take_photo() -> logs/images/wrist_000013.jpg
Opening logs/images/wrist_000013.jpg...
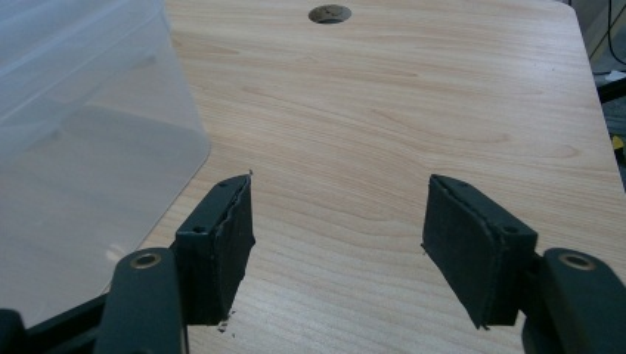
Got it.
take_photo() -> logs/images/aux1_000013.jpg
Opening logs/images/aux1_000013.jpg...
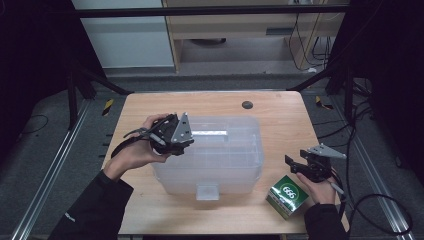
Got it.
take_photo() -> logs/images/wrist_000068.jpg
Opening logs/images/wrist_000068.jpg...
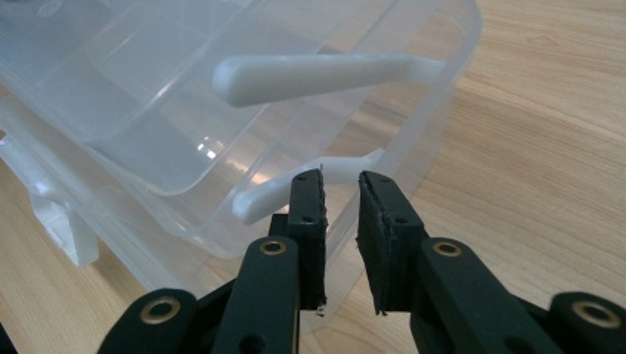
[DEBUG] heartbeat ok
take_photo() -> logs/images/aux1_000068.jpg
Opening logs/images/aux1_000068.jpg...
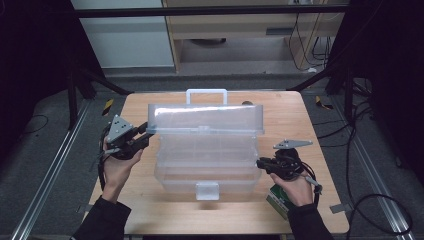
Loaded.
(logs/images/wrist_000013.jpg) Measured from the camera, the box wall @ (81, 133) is fourteen centimetres away.
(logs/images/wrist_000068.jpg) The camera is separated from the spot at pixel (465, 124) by twenty-four centimetres.
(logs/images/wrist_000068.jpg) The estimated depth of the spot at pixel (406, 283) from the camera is eight centimetres.
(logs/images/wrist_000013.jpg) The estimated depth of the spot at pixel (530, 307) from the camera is seven centimetres.
